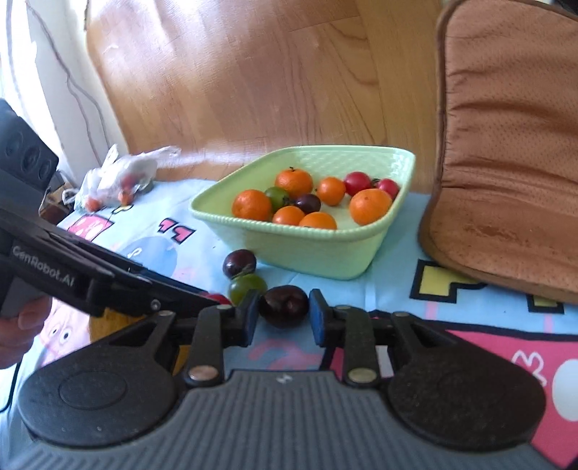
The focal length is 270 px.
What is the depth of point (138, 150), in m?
0.622
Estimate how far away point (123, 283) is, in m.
0.104
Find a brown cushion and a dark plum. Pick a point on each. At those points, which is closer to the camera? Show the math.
Brown cushion: at (500, 219), depth ≈ 17.3 cm
Dark plum: at (241, 261), depth ≈ 19.8 cm
Compare the depths: 17.3 < 19.8
Answer: brown cushion
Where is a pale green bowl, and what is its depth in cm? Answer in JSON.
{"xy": [340, 253], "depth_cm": 16.0}
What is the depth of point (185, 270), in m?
0.237
